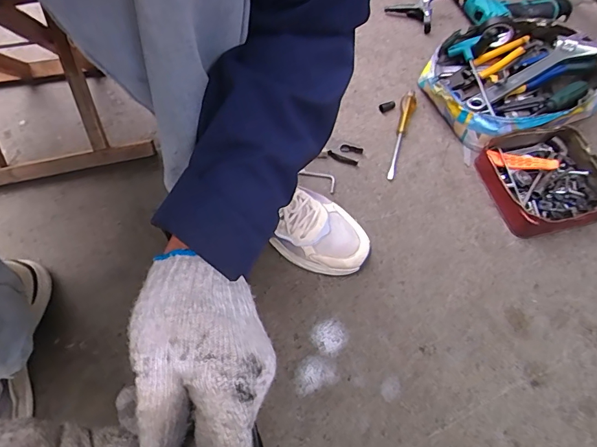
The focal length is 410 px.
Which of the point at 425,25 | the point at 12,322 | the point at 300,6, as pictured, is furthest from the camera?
the point at 425,25

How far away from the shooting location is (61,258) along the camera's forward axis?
58.6 cm

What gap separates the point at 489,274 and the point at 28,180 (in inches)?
27.58

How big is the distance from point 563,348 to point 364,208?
0.317 meters

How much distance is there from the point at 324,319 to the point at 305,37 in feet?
1.213

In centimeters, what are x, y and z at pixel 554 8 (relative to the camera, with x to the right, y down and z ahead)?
(55.3, -46.4, 87.3)

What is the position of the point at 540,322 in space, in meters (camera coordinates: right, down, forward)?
(0.318, 0.130, 0.536)

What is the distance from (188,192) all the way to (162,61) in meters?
0.085

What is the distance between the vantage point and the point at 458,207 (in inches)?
25.01

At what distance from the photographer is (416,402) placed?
491 millimetres

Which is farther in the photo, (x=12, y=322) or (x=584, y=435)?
(x=584, y=435)

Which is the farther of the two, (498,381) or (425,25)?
(425,25)

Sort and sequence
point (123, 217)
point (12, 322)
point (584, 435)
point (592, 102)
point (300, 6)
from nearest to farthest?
point (300, 6)
point (12, 322)
point (584, 435)
point (123, 217)
point (592, 102)

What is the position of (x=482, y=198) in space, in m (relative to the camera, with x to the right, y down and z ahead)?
(0.291, -0.039, 0.644)

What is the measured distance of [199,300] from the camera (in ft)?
0.798

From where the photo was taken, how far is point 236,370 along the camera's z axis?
226 mm

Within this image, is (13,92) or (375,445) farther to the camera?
(13,92)

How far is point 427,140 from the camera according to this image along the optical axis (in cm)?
71.3

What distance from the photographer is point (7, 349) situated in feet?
1.290

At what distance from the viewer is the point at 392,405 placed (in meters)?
0.495

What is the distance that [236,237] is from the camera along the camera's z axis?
0.284 m

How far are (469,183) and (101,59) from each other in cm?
55.5

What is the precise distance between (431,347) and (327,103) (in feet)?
1.189
